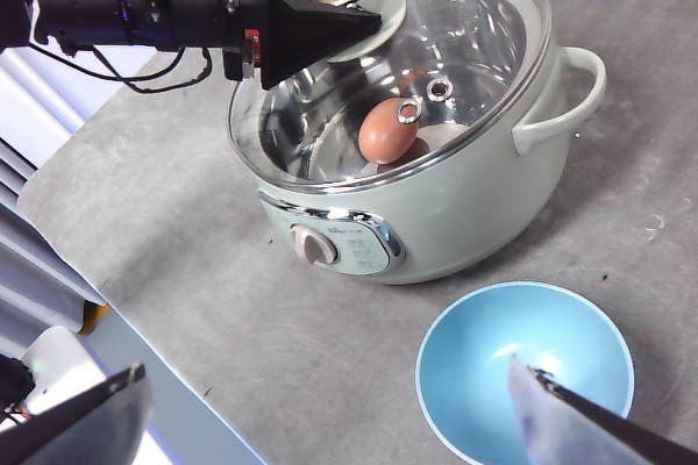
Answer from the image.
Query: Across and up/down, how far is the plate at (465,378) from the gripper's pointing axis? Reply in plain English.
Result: To line the gripper up with the plate at (465,378) in its own frame, it should move 8.9cm to the right and 11.9cm down.
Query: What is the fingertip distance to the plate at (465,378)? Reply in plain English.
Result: Distance from the claw tips to the plate at (465,378) is estimated at 24.1cm.
